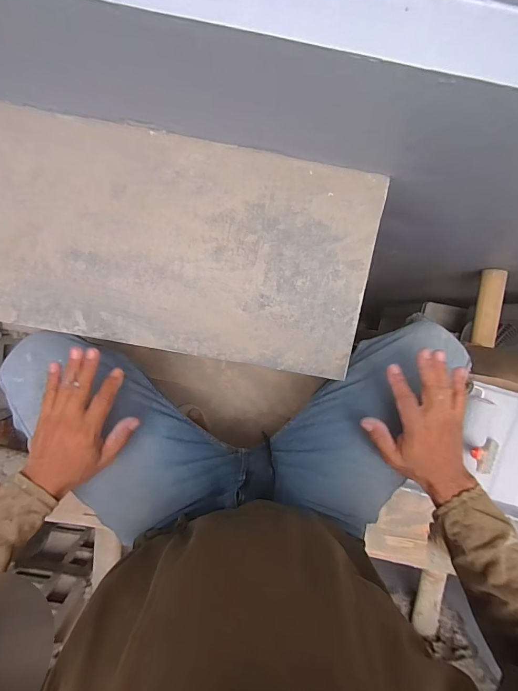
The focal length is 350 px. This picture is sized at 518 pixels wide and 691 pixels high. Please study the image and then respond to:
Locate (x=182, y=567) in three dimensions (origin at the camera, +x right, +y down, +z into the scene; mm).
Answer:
(-66, 189, 297)

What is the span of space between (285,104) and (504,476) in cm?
100.0

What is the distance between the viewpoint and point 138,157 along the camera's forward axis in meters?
0.475

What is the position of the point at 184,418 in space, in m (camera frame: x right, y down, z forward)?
(-0.118, 0.116, 0.553)

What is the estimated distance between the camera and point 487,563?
1.246 feet

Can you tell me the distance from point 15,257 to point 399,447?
0.571 meters

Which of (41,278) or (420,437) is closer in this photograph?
(420,437)

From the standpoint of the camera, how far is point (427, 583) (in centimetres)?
95.9

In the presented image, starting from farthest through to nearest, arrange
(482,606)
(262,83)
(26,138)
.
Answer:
(262,83) > (26,138) > (482,606)

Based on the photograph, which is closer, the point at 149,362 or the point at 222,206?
the point at 222,206

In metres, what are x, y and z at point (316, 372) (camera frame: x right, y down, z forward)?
(0.083, 0.039, 0.518)

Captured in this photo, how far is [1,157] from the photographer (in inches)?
18.44

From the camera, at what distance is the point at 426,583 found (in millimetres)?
959

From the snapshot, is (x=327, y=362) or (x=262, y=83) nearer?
(x=327, y=362)

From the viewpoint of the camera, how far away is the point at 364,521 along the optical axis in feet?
1.751

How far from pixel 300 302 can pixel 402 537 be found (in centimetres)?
68.3

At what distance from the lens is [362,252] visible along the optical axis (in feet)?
1.653

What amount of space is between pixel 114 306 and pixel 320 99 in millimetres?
653

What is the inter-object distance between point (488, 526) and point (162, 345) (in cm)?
45.3

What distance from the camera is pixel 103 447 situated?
0.419 m

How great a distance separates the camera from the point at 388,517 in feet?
2.770

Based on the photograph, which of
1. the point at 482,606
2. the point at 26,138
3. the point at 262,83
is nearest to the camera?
the point at 482,606

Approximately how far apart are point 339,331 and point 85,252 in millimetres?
376
